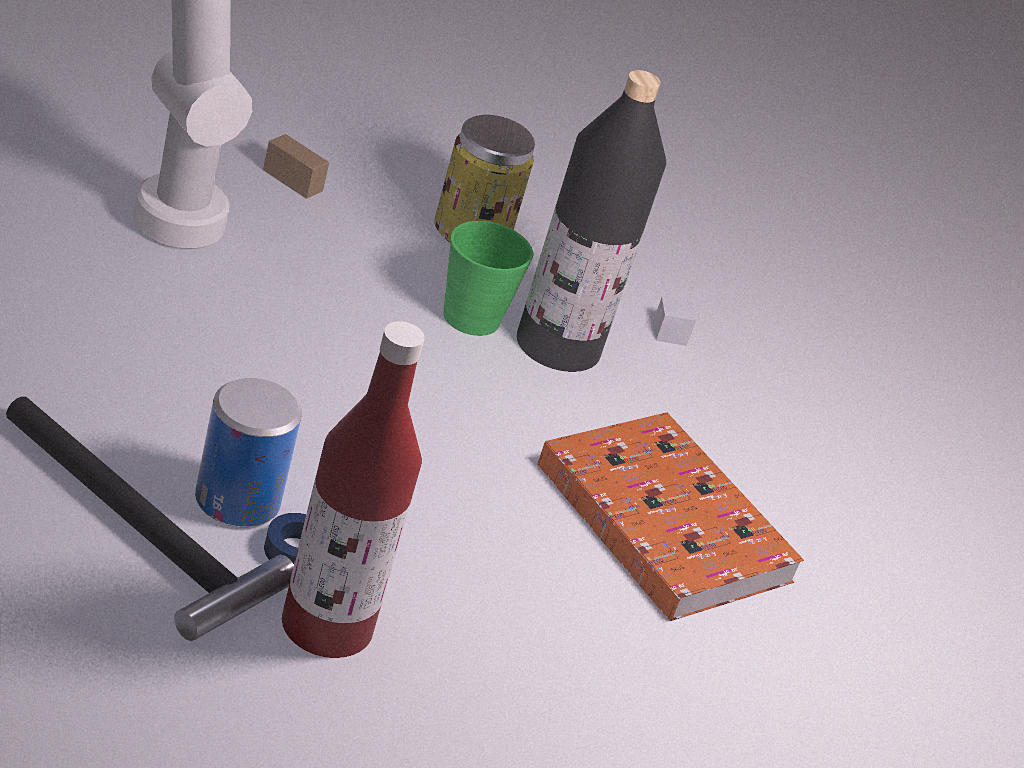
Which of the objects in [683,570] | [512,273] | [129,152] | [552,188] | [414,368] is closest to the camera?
[414,368]

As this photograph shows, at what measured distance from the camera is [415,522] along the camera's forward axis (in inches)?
69.62

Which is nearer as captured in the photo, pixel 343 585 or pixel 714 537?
pixel 343 585

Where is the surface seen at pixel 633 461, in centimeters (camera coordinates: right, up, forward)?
(11.2, -7.2, 186.4)

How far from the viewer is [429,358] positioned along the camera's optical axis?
1.960 meters

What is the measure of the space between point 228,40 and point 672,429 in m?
0.556

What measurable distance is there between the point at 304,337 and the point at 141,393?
190 millimetres

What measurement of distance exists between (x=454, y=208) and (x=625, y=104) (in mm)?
304

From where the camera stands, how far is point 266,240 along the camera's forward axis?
2049mm

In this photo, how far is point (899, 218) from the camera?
240.4cm

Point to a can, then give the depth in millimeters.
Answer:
(247, 452), 1653 millimeters

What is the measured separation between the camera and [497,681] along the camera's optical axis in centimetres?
164.1

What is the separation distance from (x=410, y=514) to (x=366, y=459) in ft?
0.923

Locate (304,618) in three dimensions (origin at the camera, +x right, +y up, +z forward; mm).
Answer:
(-164, -186, 1599)

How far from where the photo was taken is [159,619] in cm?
160.4

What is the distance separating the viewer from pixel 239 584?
1.618 meters

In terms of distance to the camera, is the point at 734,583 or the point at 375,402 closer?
the point at 375,402

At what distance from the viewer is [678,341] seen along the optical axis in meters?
2.081

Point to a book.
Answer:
[669, 515]
